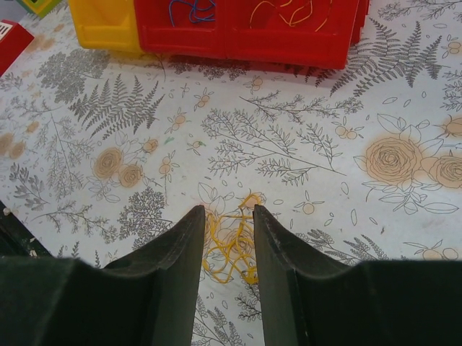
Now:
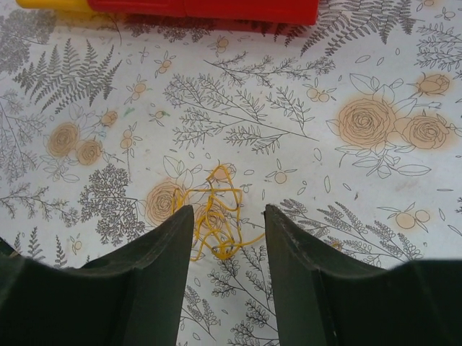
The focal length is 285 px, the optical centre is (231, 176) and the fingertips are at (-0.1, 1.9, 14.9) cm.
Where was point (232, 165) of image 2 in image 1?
[263, 194]
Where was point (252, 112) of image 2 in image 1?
[283, 145]
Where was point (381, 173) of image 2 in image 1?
[408, 209]
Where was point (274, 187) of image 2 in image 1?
[302, 217]
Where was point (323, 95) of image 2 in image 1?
[350, 133]
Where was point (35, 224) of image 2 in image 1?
[77, 239]
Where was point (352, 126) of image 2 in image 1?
[379, 163]
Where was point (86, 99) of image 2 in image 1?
[131, 127]
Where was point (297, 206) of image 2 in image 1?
[324, 237]
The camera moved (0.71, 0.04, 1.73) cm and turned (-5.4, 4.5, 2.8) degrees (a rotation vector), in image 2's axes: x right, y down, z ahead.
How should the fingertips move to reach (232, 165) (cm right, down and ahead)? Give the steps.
Same point in image 1: (263, 194)
Lens distortion: small
With the camera's turn undone = (263, 194) rotated by (5.4, -4.5, -2.8) degrees = (241, 166)
Shift in x = 241 - 232 = 9 px, too small to triangulate
Estimated depth: about 23.4 cm
Right of the camera = (x - centre x) * depth / focal length = (232 - 231) * 23.4 / 285 = 0.1 cm
Down from the camera = (y - centre y) * depth / focal length = (165 - 176) * 23.4 / 285 = -0.9 cm
From the fingertips = (right, down, depth) - fingertips = (0.1, -0.9, 23.4) - (-0.1, 1.9, 14.9) = (0.2, -2.8, 8.5) cm
Between the fingers? no
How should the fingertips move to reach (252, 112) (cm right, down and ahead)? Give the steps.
Same point in image 1: (283, 145)
Lens distortion: small
With the camera's turn undone = (283, 145) rotated by (5.4, -4.5, -2.8) degrees = (259, 116)
Shift in x = 259 - 252 = 7 px, too small to triangulate
Estimated depth: about 24.4 cm
Right of the camera = (x - centre x) * depth / focal length = (252 - 231) * 24.4 / 285 = 1.8 cm
Down from the camera = (y - centre y) * depth / focal length = (112 - 176) * 24.4 / 285 = -5.5 cm
From the fingertips = (right, down, depth) - fingertips = (1.8, -5.5, 24.4) - (-0.1, 1.9, 14.9) = (1.9, -7.4, 9.5) cm
Between the fingers? no
